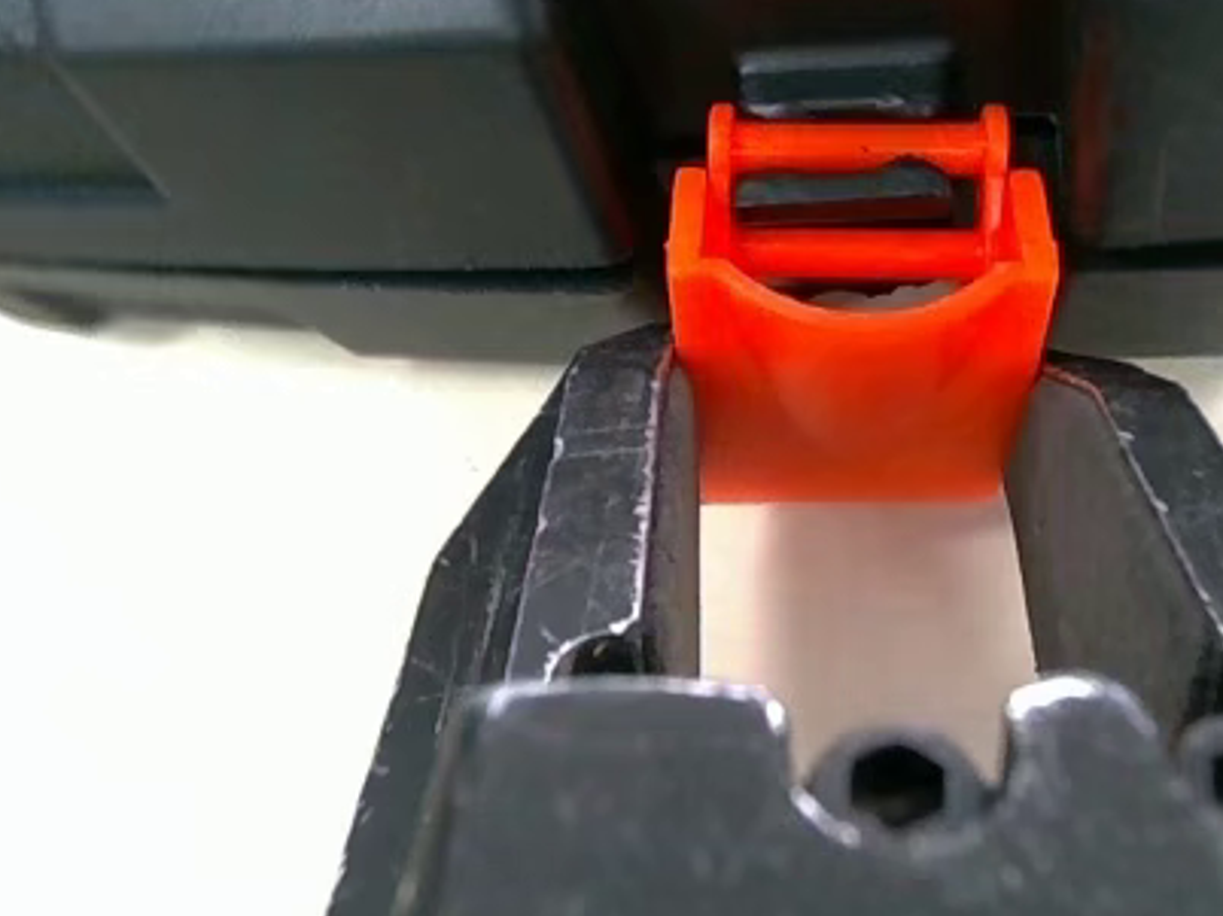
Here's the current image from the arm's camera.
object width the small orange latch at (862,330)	0.027m
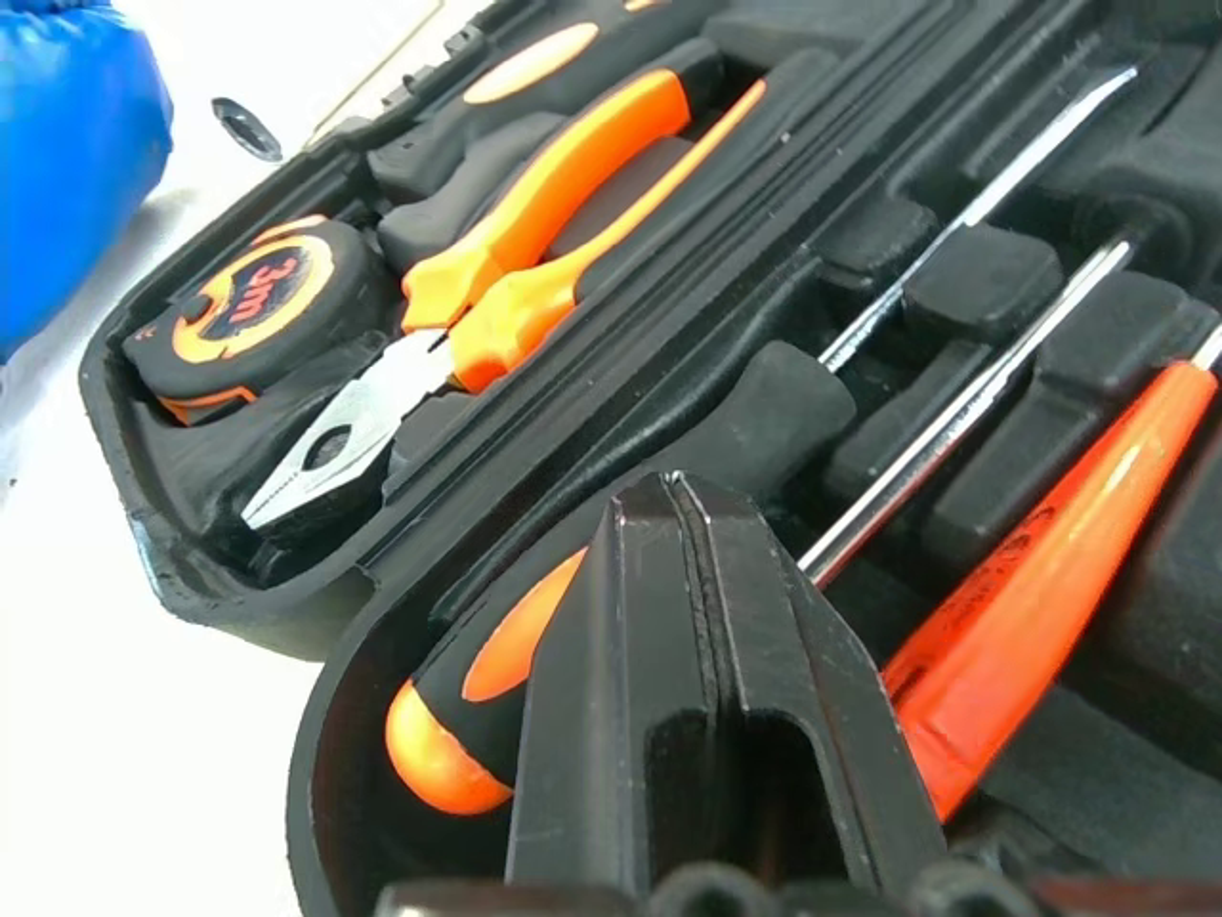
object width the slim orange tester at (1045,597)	0.011m
